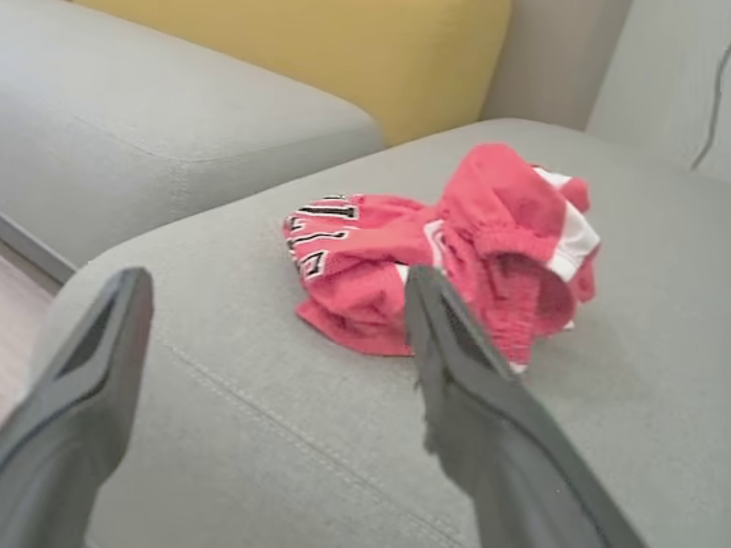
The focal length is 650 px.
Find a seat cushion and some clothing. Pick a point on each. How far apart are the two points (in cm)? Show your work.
Seat cushion: pixel (283, 520), depth ≈ 41.3 cm
Clothing: pixel (506, 237), depth ≈ 43.7 cm
Difference in the image plane ≈ 23.6 cm
Depth difference = 43.7 - 41.3 = 2.4 cm
Total distance = √(difference in the image plane² + depth difference²) = √(23.6² + 2.4²) = 23.7 cm
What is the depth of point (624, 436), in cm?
43.9
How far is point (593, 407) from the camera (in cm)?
46.0
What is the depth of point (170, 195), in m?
0.857
